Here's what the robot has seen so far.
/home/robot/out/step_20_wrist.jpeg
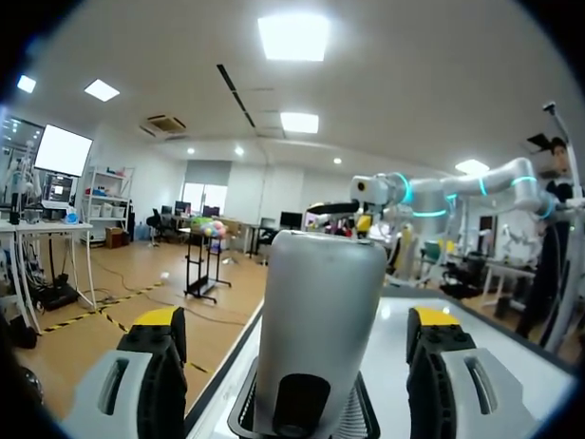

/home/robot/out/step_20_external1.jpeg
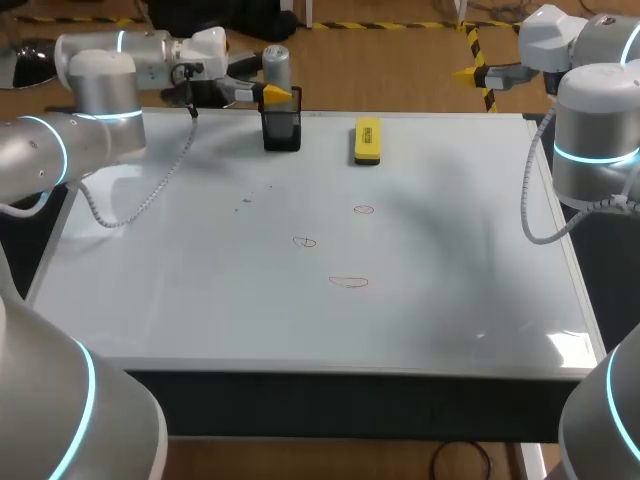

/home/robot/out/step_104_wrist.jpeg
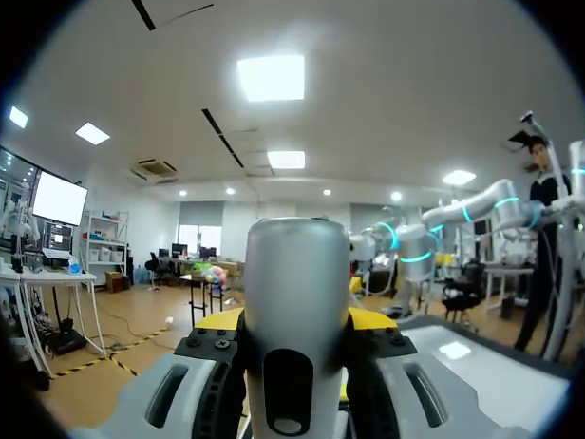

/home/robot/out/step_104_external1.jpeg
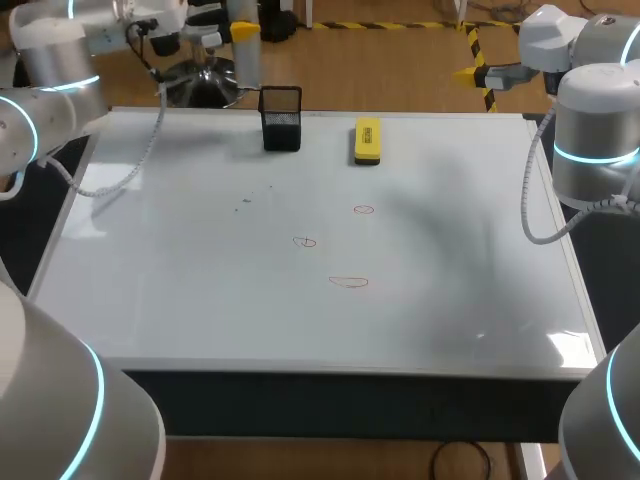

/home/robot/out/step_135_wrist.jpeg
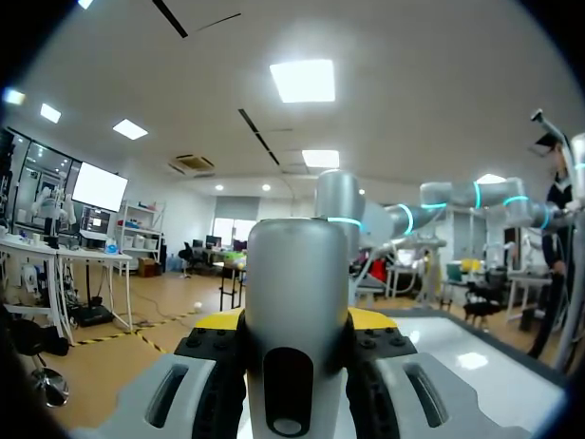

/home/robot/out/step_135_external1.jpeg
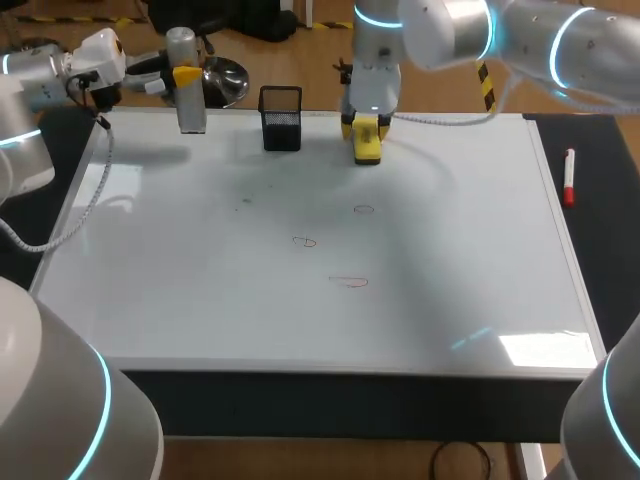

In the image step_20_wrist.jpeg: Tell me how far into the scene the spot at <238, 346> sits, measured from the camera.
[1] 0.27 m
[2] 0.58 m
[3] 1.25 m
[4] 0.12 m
1
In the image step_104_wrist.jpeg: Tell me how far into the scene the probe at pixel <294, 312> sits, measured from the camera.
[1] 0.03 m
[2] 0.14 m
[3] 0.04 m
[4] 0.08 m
4
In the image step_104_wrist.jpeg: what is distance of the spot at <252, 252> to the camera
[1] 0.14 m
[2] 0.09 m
2
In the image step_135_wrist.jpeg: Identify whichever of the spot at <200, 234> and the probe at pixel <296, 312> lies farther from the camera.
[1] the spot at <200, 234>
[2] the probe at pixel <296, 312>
1
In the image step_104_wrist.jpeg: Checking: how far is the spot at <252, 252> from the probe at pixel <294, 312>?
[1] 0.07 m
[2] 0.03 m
2
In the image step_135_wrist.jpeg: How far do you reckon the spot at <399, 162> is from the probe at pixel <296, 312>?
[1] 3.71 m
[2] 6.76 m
1
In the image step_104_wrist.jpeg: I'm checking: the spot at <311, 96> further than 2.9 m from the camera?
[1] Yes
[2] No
2
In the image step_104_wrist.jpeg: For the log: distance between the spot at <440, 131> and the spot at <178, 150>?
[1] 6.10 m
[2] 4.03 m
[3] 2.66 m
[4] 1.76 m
2
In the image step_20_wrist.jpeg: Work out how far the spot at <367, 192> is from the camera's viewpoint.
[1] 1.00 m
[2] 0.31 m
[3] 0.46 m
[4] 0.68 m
3
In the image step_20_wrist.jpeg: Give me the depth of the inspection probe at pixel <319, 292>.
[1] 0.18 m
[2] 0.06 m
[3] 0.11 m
2
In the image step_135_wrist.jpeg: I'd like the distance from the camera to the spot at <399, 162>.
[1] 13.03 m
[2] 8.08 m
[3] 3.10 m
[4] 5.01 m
3
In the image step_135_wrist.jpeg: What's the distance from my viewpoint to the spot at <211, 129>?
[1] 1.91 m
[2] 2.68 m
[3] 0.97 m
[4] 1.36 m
2
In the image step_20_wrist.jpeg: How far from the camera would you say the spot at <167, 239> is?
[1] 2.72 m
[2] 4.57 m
2
